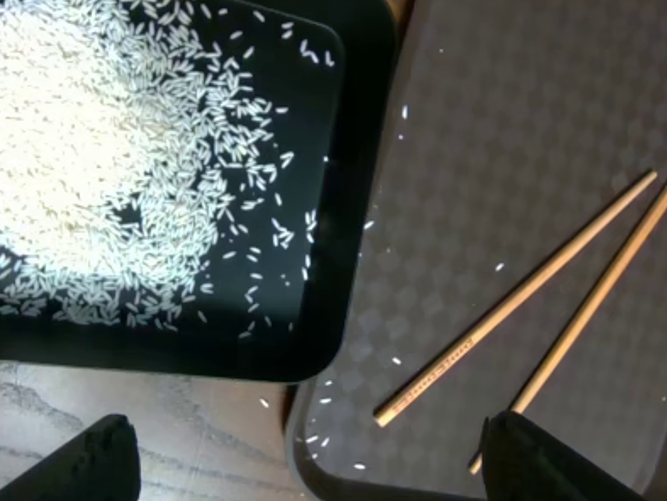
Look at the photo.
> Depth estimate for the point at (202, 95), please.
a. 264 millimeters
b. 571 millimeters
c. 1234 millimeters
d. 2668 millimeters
a. 264 millimeters
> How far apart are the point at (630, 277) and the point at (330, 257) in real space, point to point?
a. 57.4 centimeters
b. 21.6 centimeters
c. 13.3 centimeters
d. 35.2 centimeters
b. 21.6 centimeters
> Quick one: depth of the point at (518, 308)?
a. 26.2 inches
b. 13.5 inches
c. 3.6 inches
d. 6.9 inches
b. 13.5 inches
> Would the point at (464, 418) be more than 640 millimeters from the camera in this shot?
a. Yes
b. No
b. No
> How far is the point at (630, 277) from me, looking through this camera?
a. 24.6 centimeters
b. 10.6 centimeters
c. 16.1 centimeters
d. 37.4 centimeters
d. 37.4 centimeters
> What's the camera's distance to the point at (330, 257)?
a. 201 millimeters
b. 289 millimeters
b. 289 millimeters
